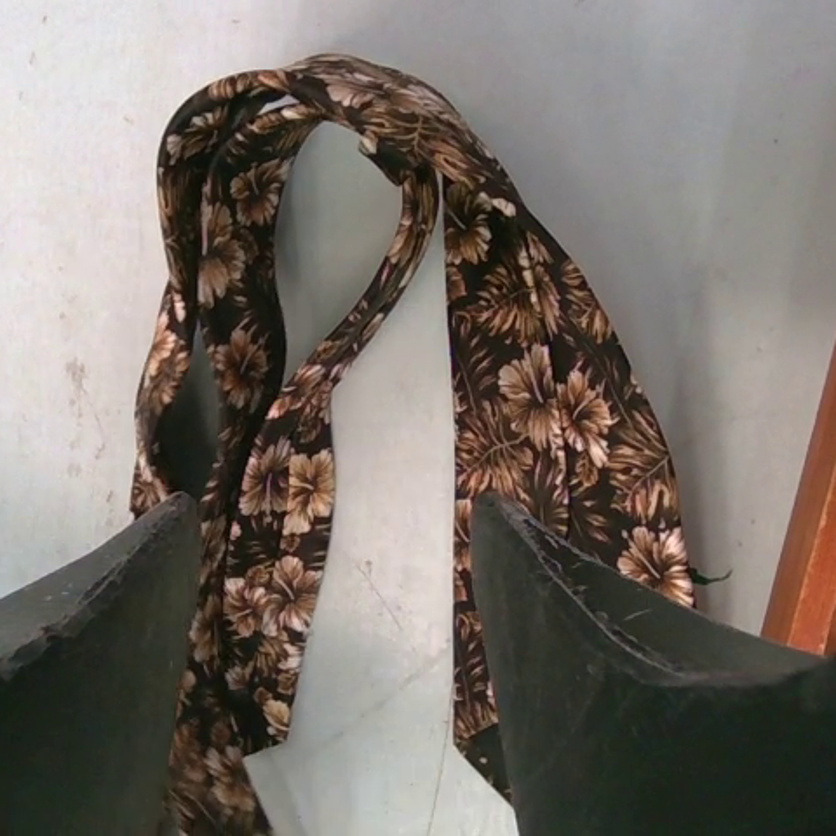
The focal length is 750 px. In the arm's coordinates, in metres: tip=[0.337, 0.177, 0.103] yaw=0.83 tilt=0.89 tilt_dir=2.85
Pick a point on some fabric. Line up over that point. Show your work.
Fabric: at (561, 444)
Spot straight below the gripper: (475, 449)
Gap right in the picture ≈ 0.026 m
Gap up in the picture ≈ 0.004 m
Picture right, in the arm's axes = (cos(yaw), sin(yaw)) = (cos(0.83), sin(0.83)) = (0.675, 0.738)
Picture up, in the arm's axes = (-sin(yaw), cos(yaw)) = (-0.738, 0.675)
Move = gap right · picture right + gap up · picture up = 0.026 · (0.675, 0.738) + 0.004 · (-0.738, 0.675) = (0.015, 0.022) m
Target = tip + move = (0.337, 0.177) + (0.015, 0.022) = (0.352, 0.199) m
Distance to move = √(0.015² + 0.022²) = 0.027 m
Lined up to begin with (within 0.02 m)? 0.027 ≥ 0.02, so no
